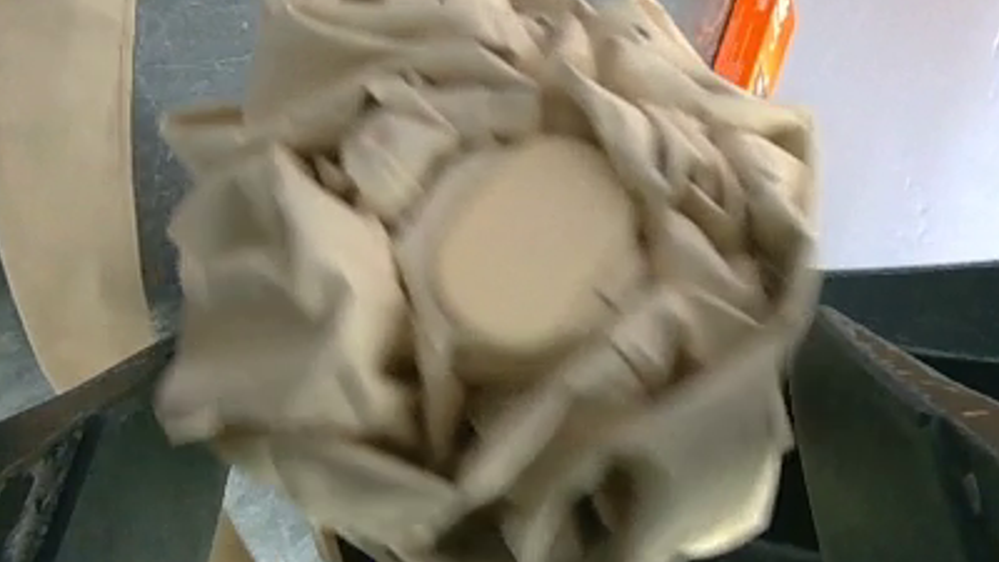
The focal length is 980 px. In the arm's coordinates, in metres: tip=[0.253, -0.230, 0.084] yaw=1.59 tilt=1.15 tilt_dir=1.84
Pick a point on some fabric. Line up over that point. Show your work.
Fabric: pixel (495, 243)
Going straight down, the gripper lands at: (129, 210)
Gap right in the image ≈ -0.022 m (as if seen from straight overhead; perspective puts the point's pixel right of the landing spot)
Gap up in the image ≈ 0.036 m (as if seen from straight overhead; perspective puts the point's pixel below the landing spot)
Image right, in the arm's axes = (cos(yaw), sin(yaw)) = (cos(1.59), sin(1.59)) = (-0.019, 1.000)
Image up, in the arm's axes = (-sin(yaw), cos(yaw)) = (-1.000, -0.019)
Move = gap right × image right + gap up × image up = -0.022 × (-0.019, 1.000) + 0.036 × (-1.000, -0.019) = (-0.036, -0.023) m
Goal = tip + move = (0.253, -0.230) + (-0.036, -0.023) = (0.217, -0.253) m
Length of the move = √((-0.036)² + (-0.023)²) = 0.043 m
Lined up already (within 0.02 m)? 0.043 ≥ 0.02, so no
